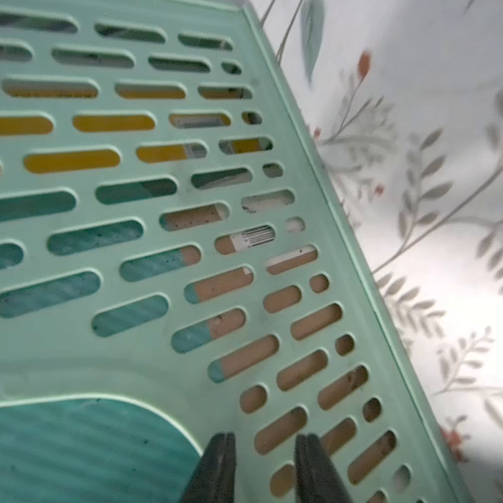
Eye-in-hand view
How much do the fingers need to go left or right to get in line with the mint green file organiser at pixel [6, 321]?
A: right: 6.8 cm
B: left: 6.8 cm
B
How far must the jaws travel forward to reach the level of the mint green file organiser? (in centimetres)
0.9 cm
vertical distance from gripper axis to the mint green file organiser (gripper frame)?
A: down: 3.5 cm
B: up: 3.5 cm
B
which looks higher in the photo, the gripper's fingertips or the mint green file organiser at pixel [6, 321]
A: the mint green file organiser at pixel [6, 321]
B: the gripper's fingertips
A
